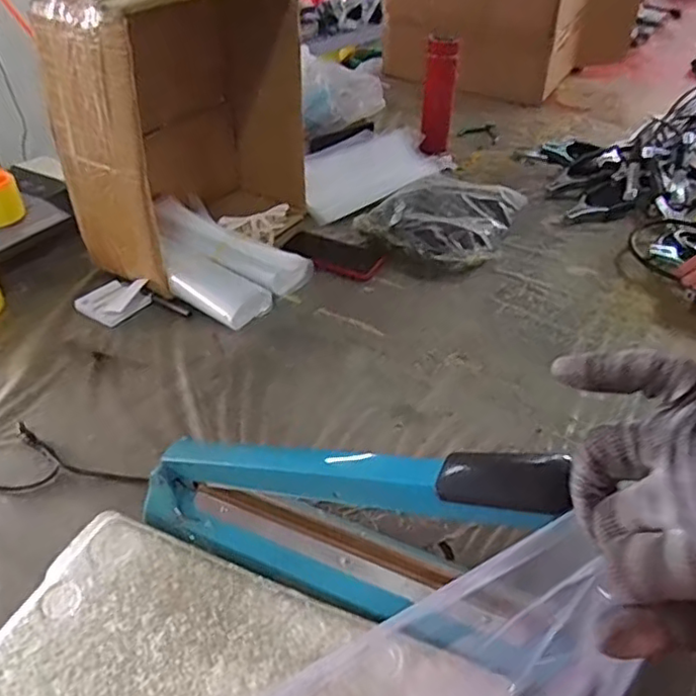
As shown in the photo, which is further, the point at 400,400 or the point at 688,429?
the point at 400,400

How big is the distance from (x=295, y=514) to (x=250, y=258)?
0.498 meters

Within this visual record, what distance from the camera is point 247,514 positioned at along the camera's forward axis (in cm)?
55.8

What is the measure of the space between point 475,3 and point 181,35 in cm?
100.2

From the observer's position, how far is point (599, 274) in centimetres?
103.9

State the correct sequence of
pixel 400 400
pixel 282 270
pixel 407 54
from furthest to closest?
pixel 407 54 → pixel 282 270 → pixel 400 400

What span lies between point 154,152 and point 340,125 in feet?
1.513

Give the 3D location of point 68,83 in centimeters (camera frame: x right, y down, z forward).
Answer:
(-34.8, -32.9, 78.6)

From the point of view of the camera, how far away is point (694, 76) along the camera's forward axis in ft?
6.948

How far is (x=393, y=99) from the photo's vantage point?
168.1 cm

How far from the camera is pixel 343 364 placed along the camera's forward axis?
845mm

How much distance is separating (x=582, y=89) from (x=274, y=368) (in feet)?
5.056

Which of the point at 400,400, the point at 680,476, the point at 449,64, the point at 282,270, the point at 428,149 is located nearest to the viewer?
the point at 680,476

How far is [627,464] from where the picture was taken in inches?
9.30

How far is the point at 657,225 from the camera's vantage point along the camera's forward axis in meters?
1.158

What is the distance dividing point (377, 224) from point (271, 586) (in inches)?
26.61

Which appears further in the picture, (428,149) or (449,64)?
(428,149)

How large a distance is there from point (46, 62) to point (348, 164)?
59.2cm

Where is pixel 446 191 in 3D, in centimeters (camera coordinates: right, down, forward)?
(17.2, -27.3, 110.1)

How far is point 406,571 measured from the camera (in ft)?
1.695

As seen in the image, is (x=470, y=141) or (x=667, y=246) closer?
(x=667, y=246)

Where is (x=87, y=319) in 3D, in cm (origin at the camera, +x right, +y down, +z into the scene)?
(-37.0, -4.1, 89.8)

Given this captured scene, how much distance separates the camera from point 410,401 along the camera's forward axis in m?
0.788
